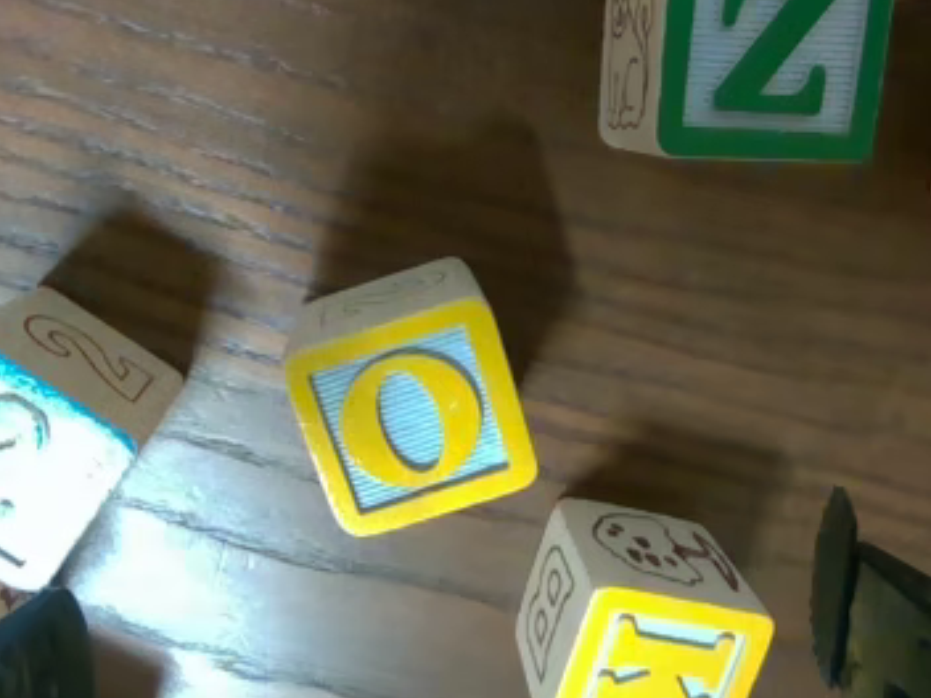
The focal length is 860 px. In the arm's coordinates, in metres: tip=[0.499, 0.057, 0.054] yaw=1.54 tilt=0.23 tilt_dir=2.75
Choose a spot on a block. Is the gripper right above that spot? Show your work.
Block: at (400, 384)
Spot straight below the gripper: (413, 518)
Offset right in the image ≈ -0.002 m
Offset up in the image ≈ 0.021 m
Image right, in the arm's axes = (cos(yaw), sin(yaw)) = (cos(1.54), sin(1.54)) = (0.031, 1.000)
Image up, in the arm's axes = (-sin(yaw), cos(yaw)) = (-1.000, 0.031)
Move = offset right × image right + offset up × image up = -0.002 × (0.031, 1.000) + 0.021 × (-1.000, 0.031) = (-0.021, -0.001) m
Target = tip + move = (0.499, 0.057) + (-0.021, -0.001) = (0.478, 0.056) m
Length of the move = √((-0.021)² + (-0.001)²) = 0.021 m
Lined up (within 0.02 m)? 0.021 ≥ 0.02, so no
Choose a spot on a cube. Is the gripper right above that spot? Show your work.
Cube: at (747, 14)
Spot straight below the gripper: (413, 518)
Offset right in the image ≈ 0.043 m
Offset up in the image ≈ 0.070 m
Image right, in the arm's axes = (cos(yaw), sin(yaw)) = (cos(1.54), sin(1.54)) = (0.031, 1.000)
Image up, in the arm's axes = (-sin(yaw), cos(yaw)) = (-1.000, 0.031)
Move = offset right × image right + offset up × image up = 0.043 × (0.031, 1.000) + 0.070 × (-1.000, 0.031) = (-0.069, 0.045) m
Target = tip + move = (0.499, 0.057) + (-0.069, 0.045) = (0.430, 0.102) m
Length of the move = √((-0.069)² + 0.045²) = 0.082 m
Lined up (within 0.02 m)? 0.082 ≥ 0.02, so no
